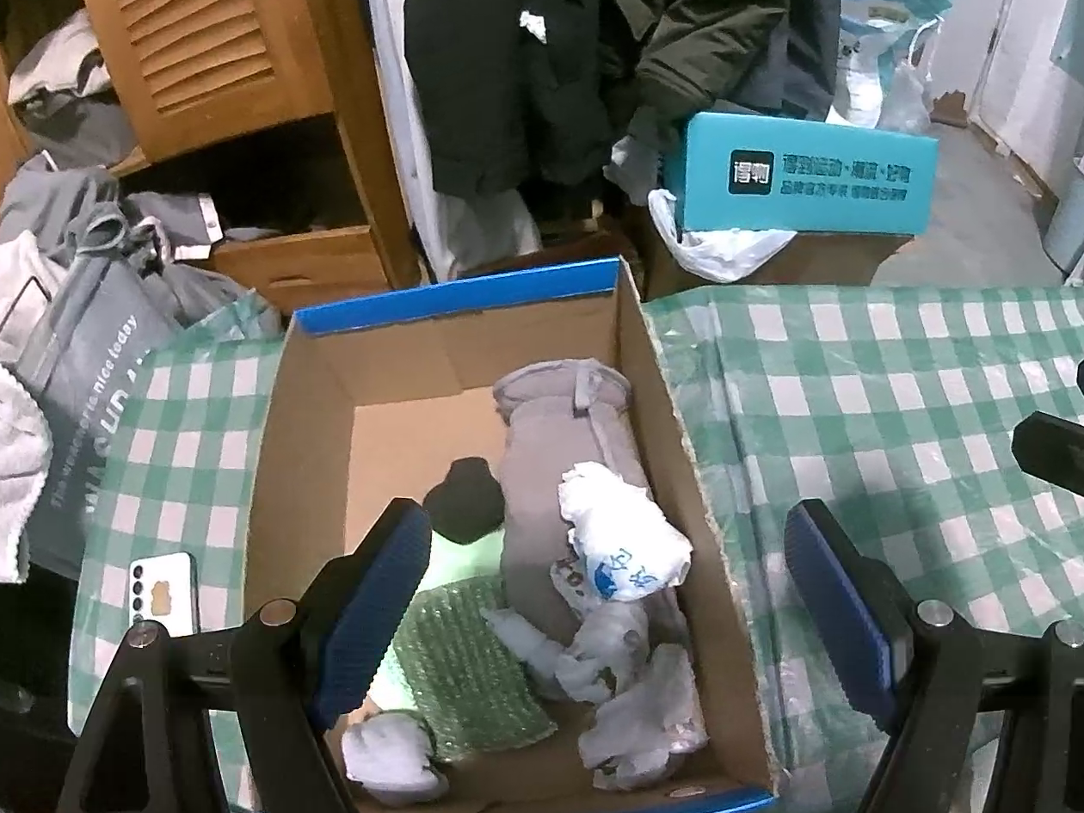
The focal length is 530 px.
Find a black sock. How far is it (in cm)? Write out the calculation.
Location: (463, 513)
Edges: (448, 471), (482, 537)
Apparent size = sqrt((482 - 448)^2 + (537 - 471)^2) = 74 px
Actual size: about 4.6 cm
Distance from the camera = focal length * actual size / apparent size = 530 * 4.6 / 74 = 32.9 cm
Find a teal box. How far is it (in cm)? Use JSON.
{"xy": [807, 181], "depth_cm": 54.8}
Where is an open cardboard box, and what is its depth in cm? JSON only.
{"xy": [299, 470], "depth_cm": 28.1}
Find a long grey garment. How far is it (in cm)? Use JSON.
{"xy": [557, 452], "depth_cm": 31.0}
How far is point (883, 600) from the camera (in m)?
0.073
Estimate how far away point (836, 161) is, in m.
0.536
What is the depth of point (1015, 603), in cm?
27.4
